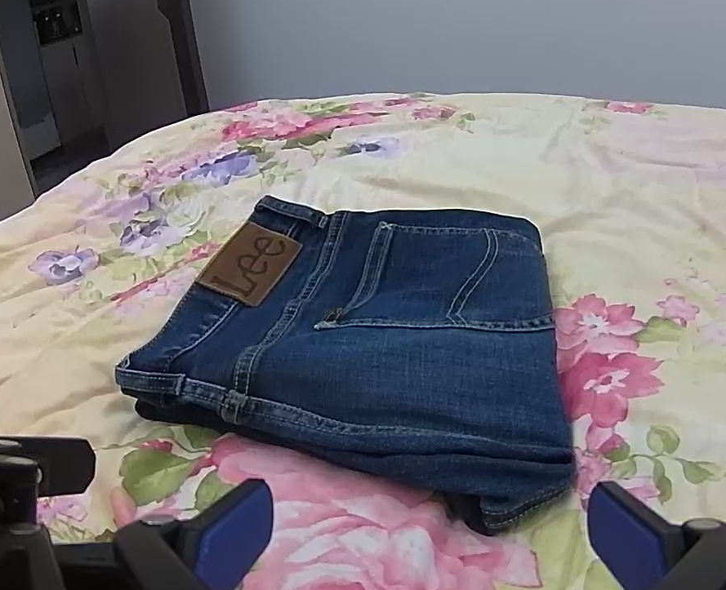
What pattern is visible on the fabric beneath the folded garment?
A floral print
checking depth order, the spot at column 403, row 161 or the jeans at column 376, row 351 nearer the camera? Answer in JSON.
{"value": "jeans at column 376, row 351"}
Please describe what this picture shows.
A folded garment with a brand patch lies on a bed-like surface against a plain wall, with parts of a gripper visible in the foreground.
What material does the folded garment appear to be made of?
Blue denim
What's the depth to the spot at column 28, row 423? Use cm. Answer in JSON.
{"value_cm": 37.5}
